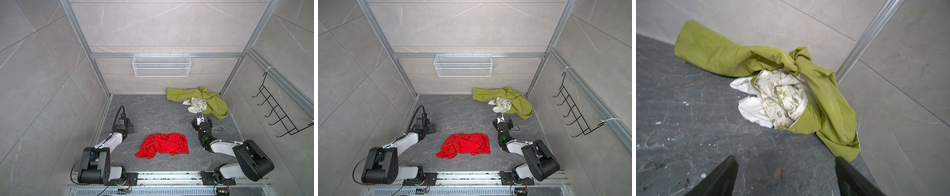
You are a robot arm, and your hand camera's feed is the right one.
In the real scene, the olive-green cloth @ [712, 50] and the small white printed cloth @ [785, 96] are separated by 22.6 cm, point to point.
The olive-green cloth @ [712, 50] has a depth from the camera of 29.0 cm.
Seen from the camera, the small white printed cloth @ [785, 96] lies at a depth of 25.3 cm.
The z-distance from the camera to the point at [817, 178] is 23.0 cm.
